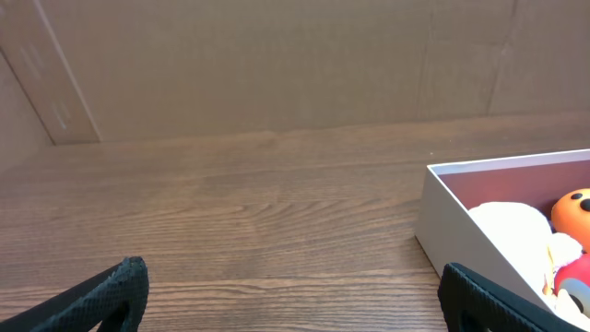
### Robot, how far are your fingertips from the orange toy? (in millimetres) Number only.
319

